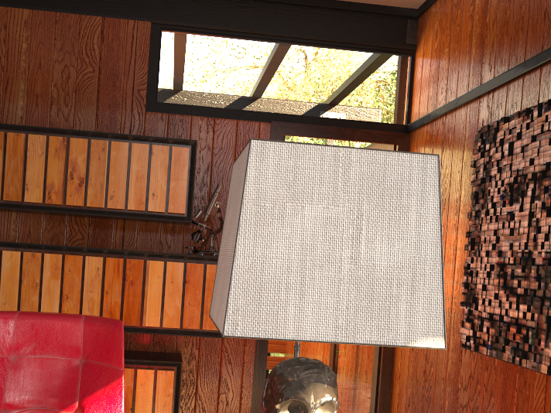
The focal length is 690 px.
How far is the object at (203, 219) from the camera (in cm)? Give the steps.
Edge pixels: (217, 184), (205, 255)
Actual size ≈ 35.3 cm
Apparent size = sqrt((217 - 205)^2 + (255 - 184)^2) = 72 px
Depth = focal length * actual size / apparent size = 690 * 35.3 / 72 = 338.3 cm
